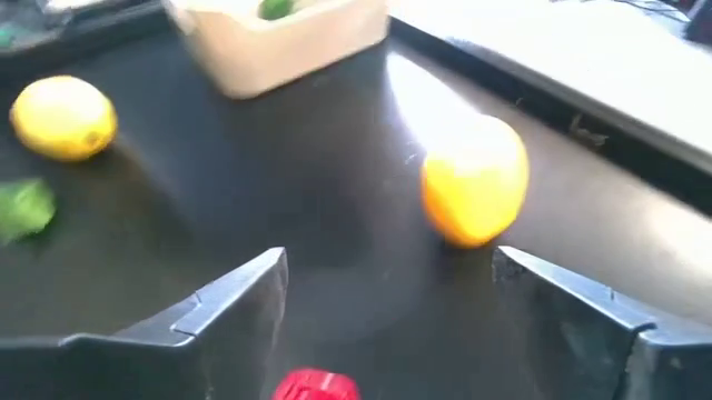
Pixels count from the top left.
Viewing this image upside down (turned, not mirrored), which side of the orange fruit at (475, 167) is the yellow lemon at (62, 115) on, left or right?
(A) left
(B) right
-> B
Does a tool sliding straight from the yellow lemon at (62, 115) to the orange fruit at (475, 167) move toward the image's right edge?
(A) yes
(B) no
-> A
